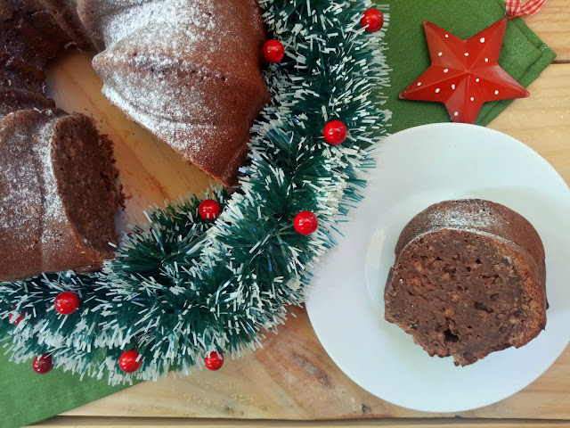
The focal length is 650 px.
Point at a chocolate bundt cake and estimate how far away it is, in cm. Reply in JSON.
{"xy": [468, 280], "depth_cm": 35.0}
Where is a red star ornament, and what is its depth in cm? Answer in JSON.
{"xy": [464, 72], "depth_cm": 37.1}
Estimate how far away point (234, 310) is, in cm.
33.2
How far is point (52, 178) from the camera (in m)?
0.345
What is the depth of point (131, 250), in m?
0.353
